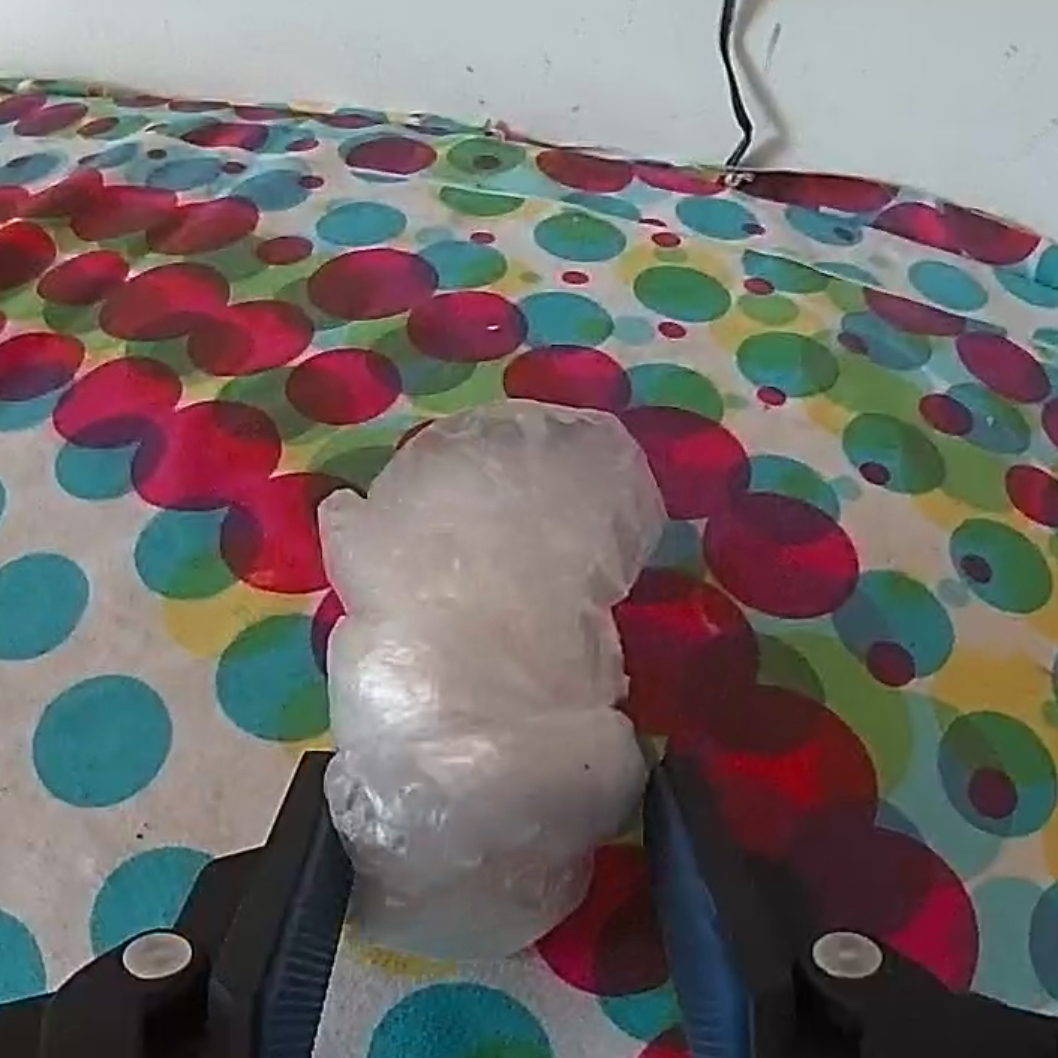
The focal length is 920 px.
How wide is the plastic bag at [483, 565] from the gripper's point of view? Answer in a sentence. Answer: For the plastic bag at [483, 565], the width is 3.5 cm.
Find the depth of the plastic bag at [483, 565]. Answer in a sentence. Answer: Along the camera's viewing axis, the plastic bag at [483, 565] is 10.9 cm out.
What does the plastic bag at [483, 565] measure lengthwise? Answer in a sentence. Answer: Taking its longest dimension, the plastic bag at [483, 565] measures about 7.1 cm.
